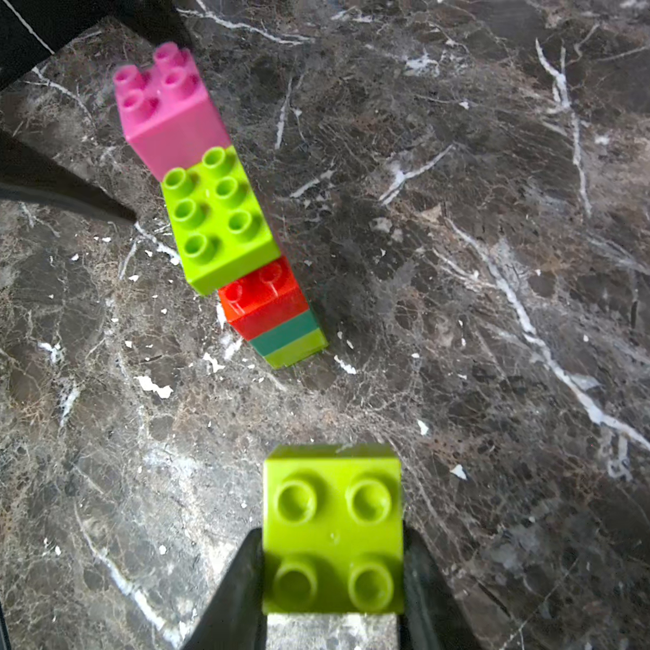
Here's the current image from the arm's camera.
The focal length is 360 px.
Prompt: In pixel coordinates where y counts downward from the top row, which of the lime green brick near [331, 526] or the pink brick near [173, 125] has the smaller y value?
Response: the pink brick

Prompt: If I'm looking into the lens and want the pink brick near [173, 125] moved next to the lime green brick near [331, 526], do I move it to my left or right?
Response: left

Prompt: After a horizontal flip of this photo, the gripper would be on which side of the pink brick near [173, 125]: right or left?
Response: left

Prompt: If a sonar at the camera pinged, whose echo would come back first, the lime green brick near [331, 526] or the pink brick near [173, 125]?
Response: the lime green brick

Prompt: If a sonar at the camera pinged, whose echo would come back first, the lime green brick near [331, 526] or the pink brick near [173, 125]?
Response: the lime green brick

